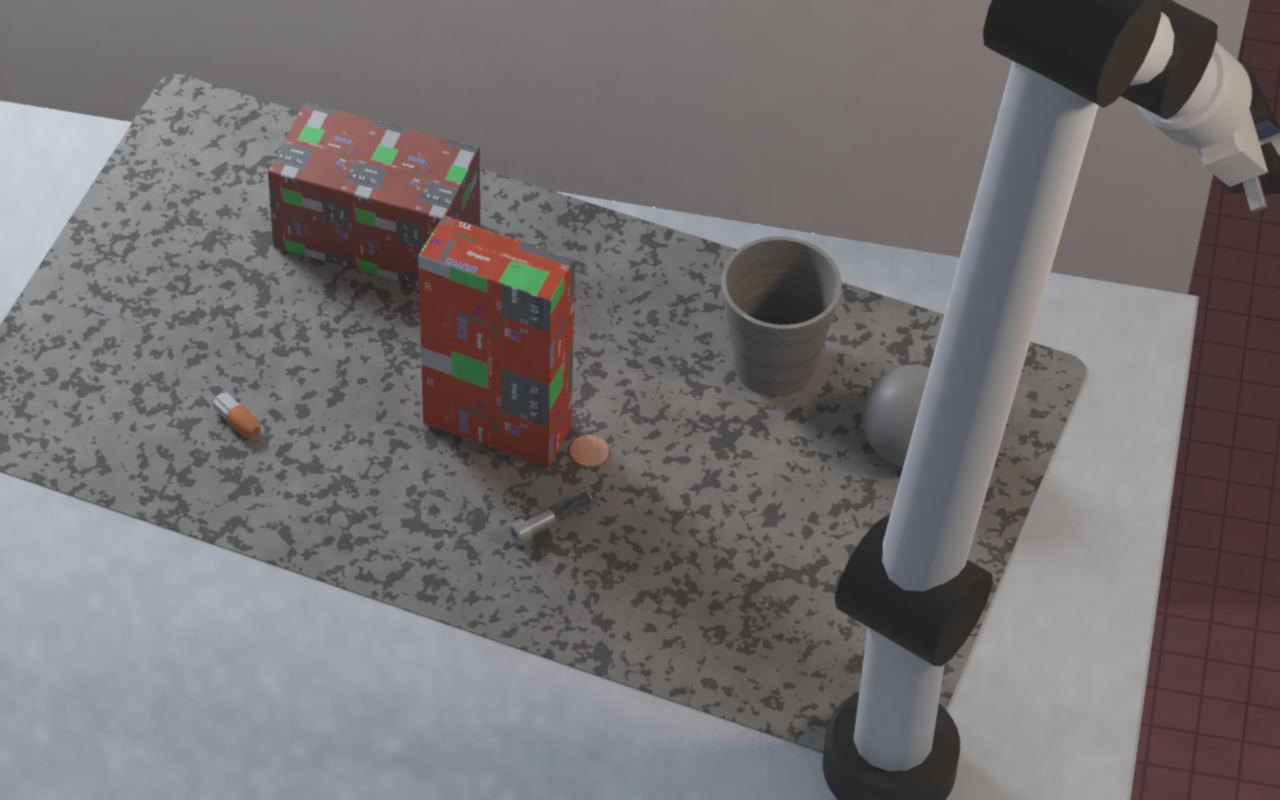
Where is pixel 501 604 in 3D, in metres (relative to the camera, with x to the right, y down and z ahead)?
(-0.087, 0.129, 2.458)

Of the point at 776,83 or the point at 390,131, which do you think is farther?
the point at 776,83

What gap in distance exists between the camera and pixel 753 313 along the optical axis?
2.58 meters

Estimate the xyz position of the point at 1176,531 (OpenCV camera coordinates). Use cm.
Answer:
(48.6, 11.9, 353.0)

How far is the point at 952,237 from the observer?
10.314 feet

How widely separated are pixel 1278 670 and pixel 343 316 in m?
1.17

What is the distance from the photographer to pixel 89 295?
8.552 feet

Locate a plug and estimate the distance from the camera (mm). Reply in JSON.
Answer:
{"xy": [237, 416], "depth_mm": 2529}

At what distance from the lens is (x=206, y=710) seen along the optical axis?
240.3 cm

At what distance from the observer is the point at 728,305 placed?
8.238ft

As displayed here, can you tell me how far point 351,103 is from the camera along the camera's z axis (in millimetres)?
3158

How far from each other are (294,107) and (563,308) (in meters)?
0.80

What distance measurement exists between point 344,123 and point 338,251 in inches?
3.39

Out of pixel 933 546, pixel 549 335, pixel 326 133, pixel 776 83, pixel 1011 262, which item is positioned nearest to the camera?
pixel 1011 262

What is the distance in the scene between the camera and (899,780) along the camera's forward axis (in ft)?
7.68

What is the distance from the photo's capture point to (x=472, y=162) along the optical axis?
2587mm

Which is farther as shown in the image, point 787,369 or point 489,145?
point 489,145

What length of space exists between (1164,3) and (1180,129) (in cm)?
10.3
